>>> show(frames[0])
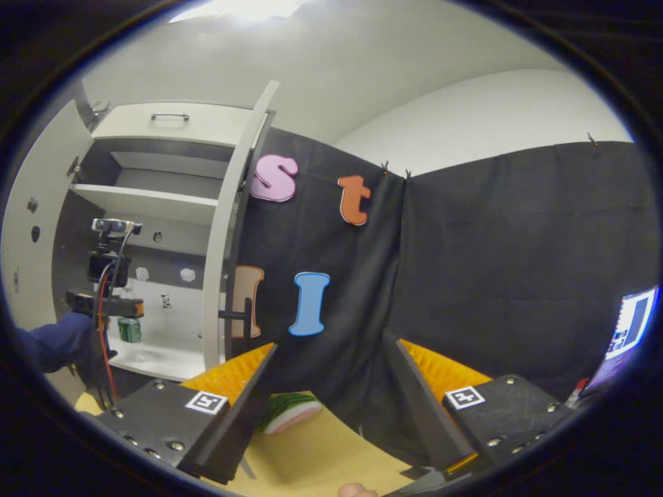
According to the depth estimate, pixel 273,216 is 0.753 metres from the camera.
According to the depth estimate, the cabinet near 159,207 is 0.374 metres from the camera.
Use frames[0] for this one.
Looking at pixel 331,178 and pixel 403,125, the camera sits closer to pixel 331,178.
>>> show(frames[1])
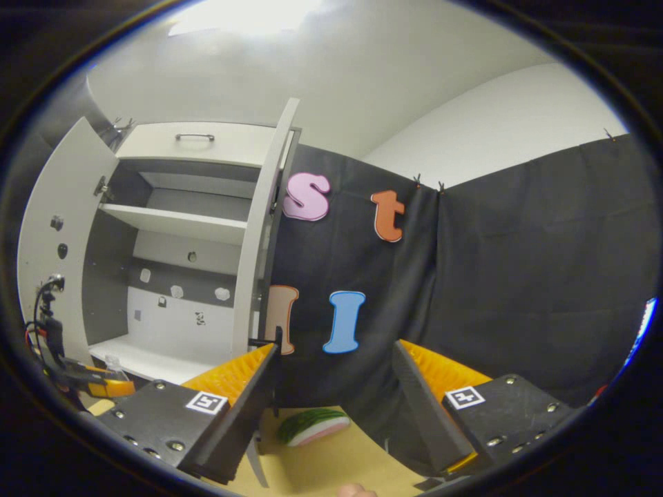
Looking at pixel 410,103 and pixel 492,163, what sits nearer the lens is pixel 492,163.
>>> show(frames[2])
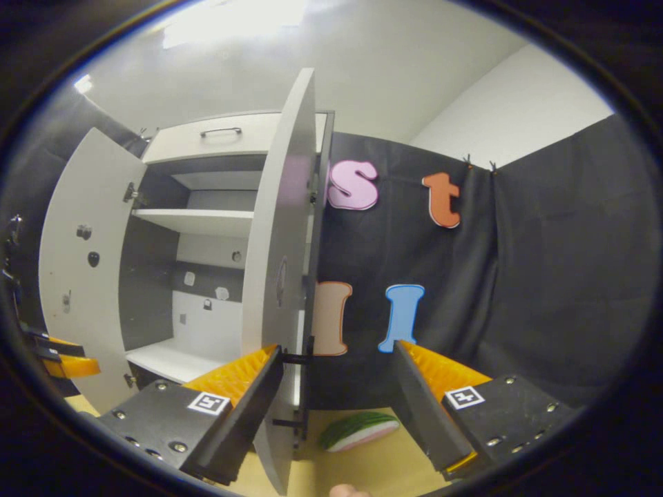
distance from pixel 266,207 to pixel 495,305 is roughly 0.833 metres
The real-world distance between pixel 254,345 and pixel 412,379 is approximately 0.099 metres.
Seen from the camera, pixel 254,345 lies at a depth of 0.125 metres.
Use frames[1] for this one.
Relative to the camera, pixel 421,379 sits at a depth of 0.087 metres.
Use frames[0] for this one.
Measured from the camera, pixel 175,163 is 0.438 metres away.
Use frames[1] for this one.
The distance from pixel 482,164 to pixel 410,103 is 0.940 metres.
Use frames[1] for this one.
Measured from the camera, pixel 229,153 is 0.401 metres away.
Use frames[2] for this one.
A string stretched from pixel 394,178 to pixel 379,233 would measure 0.246 metres.
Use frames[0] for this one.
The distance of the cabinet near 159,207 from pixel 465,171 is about 1.072 metres.
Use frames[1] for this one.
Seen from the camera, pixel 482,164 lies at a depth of 0.862 metres.
